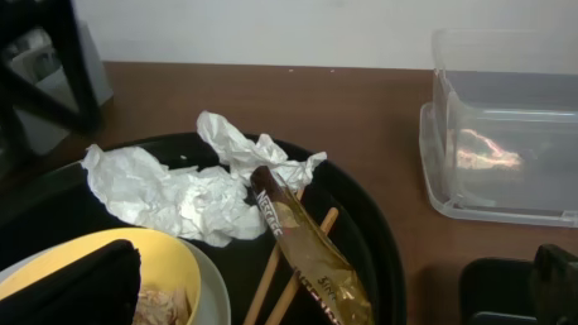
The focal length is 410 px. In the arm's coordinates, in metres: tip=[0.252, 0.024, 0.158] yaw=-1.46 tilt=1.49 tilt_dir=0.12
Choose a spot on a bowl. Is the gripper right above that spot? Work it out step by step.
Bowl: at (168, 269)
Going straight down, the gripper lands: below the picture
Error right in the picture ≈ -0.108 m
Error up in the picture ≈ 0.110 m
Picture right, in the arm's axes = (cos(yaw), sin(yaw)) = (cos(-1.46), sin(-1.46)) = (0.111, -0.994)
Picture up, in the arm's axes = (-sin(yaw), cos(yaw)) = (0.994, 0.111)
Move = error right * picture right + error up * picture up = -0.108 * (0.111, -0.994) + 0.110 * (0.994, 0.111) = (0.097, 0.120) m
Target = tip + move = (0.252, 0.024) + (0.097, 0.120) = (0.349, 0.144) m
Distance to move = sqrt(0.097^2 + 0.120^2) = 0.154 m
Lined up (within 0.02 m)? 0.154 >= 0.02, so no
